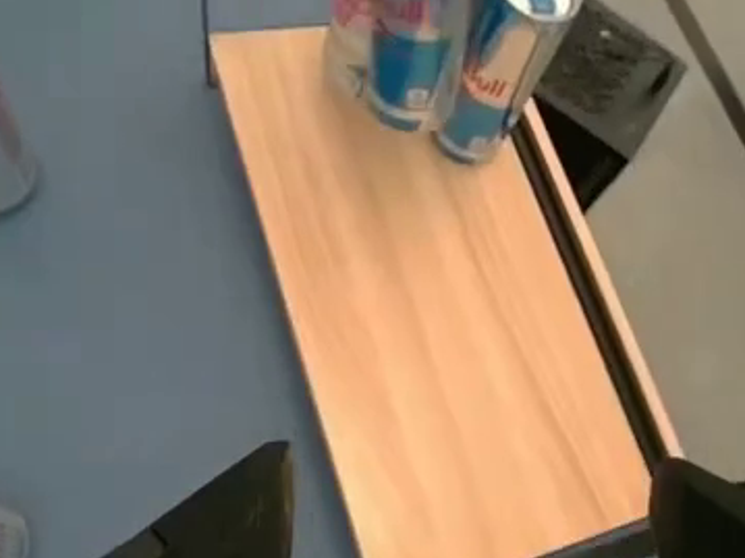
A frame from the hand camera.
If this image were rotated 180 degrees, on which side of the blue Red Bull can at (393, 100) would the slim can at (511, 61) be, left or right?
a: left b: right
=> a
Which way would a fan aimed from the slim can at (511, 61) at the blue Red Bull can at (393, 100) push the air, left or right as seen by the camera?
a: left b: right
=> a
